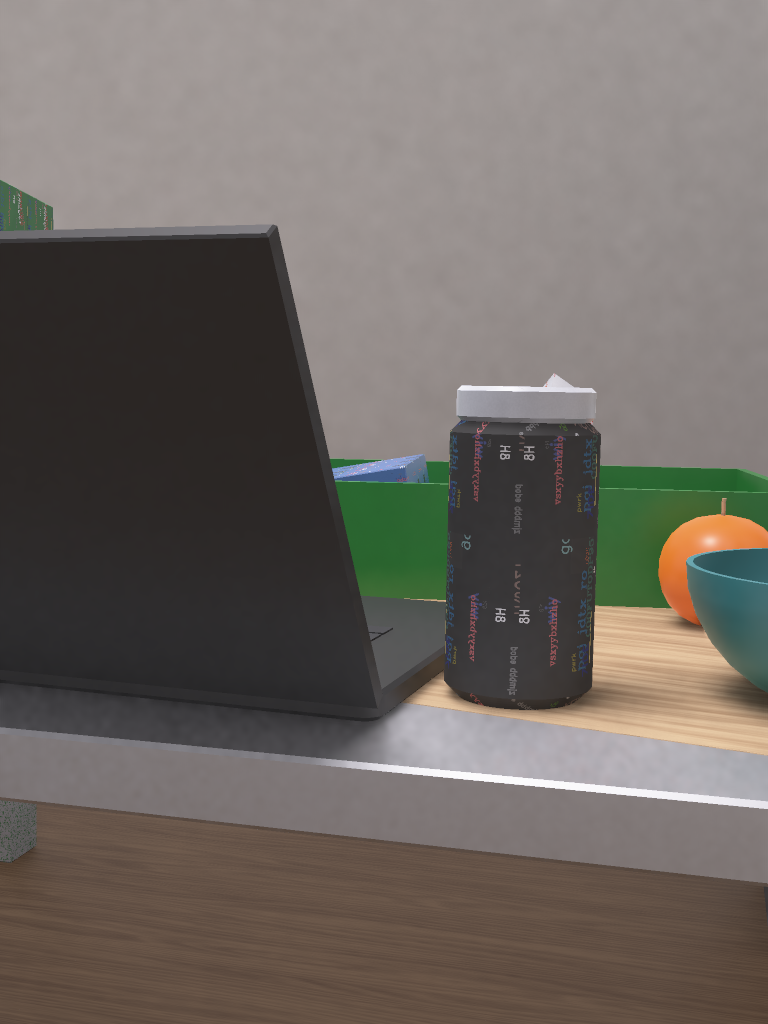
Prompt: Estimate the real-world distance between the surface at (65,708) and the laptop seen at (180,485). Answer in centimeters. Tell me briefly.
Response: About 12.8 cm, straight-line.

Prompt: Estimate the real-world distance between the surface at (426,827) and the surface at (567,536). Answer in centimeters. Tell me briefly.
Response: About 14.2 cm, straight-line.

Prompt: Estimate the real-world distance between the jar seen at (522,546) and the surface at (413,906). Answer in centimeters. Tell me briefly.
Response: About 200.3 cm, straight-line.

Prompt: Estimate the real-world distance between the surface at (180,346) and the surface at (678,100). Answer in centimeters. Tell me briefly.
Response: About 403.3 cm, straight-line.

Prompt: Roughly how much farther back than the surface at (180,346) is the jar seen at (522,546)? Answer in centimeters. Tell me briefly.
Response: 10.4 cm farther.

Prompt: How far does the laptop seen at (180,485) lie from the point of view of this shot? Answer in centimeters. Tell me briefly.
Response: It's about 45.8 cm away.

Prompt: If I'm looking through this camera, how far away is the surface at (413,906)? Answer in centimeters. Tell me briefly.
Response: Looks like 238.5 cm.

Prompt: what's the gap in depth from the surface at (426,827) to the surface at (323,414)
Answer in centimeters. Tell me briefly.
Response: 331.7 cm behind.

